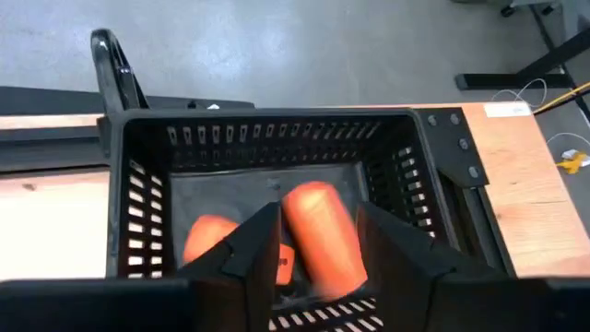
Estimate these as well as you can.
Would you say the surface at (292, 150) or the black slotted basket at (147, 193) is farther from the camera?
surface at (292, 150)
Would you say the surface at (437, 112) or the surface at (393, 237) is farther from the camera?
surface at (437, 112)
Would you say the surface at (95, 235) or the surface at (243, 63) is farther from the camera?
surface at (243, 63)
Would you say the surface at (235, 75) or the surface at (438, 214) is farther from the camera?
surface at (235, 75)
